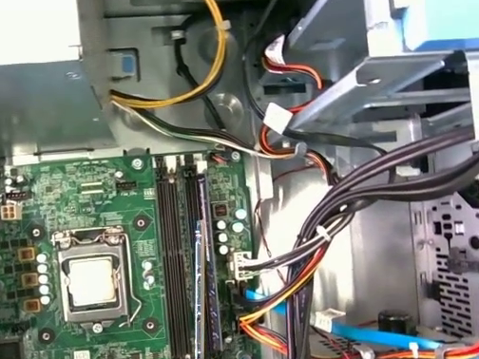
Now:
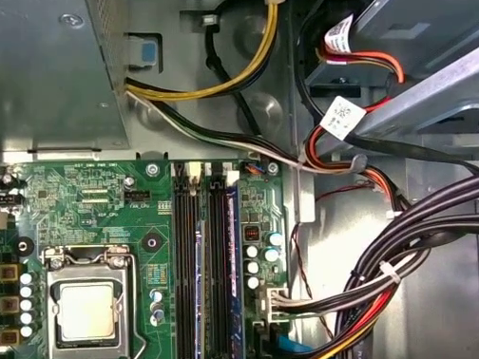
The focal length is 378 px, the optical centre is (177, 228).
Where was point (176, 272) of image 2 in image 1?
[161, 245]
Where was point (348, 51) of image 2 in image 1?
[283, 63]
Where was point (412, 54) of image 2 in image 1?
[336, 60]
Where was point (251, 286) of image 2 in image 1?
[222, 252]
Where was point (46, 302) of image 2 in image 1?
[58, 276]
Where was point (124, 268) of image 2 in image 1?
[120, 244]
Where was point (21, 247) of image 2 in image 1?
[35, 233]
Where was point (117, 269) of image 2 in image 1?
[114, 246]
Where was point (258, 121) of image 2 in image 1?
[222, 116]
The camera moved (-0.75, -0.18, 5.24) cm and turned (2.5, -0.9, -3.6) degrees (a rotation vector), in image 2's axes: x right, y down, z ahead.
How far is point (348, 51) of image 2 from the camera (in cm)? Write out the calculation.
Same point in image 1: (283, 63)
Lens distortion: small
Without the rotation = (283, 63) rotated by (-2.5, 0.9, 3.6) degrees = (297, 89)
Disparity in x = 297 - 348 = -51 px
Pixels from centre = 297 - 177 = 120 px
Depth = (focal length · move right - pixels from centre · move ahead) / disparity = (378 · (-0.75) - 120 · 5.24) / (-51) = (-283.5 - 628.8) / (-51) = -912.3 / (-51) = 17.9 cm
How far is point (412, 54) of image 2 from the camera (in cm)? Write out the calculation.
Same point in image 1: (336, 60)
Lens distortion: small
Without the rotation = (336, 60) rotated by (-2.5, 0.9, 3.6) degrees = (350, 89)
Disparity in x = 350 - 412 = -62 px
Pixels from centre = 350 - 177 = 173 px
Depth = (focal length · move right - pixels from centre · move ahead) / disparity = (378 · (-0.75) - 173 · 5.24) / (-62) = (-283.5 - 906.52) / (-62) = -1190.02 / (-62) = 19.2 cm
